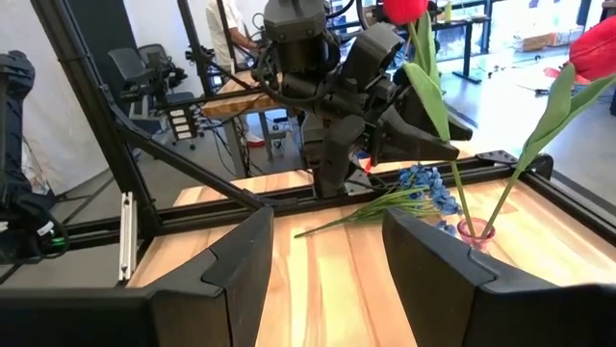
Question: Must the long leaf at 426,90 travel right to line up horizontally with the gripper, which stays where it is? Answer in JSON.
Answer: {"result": false}

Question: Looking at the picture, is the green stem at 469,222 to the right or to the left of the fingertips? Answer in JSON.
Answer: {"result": "right"}

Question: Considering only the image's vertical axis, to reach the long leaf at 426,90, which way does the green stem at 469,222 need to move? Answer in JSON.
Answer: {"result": "up"}

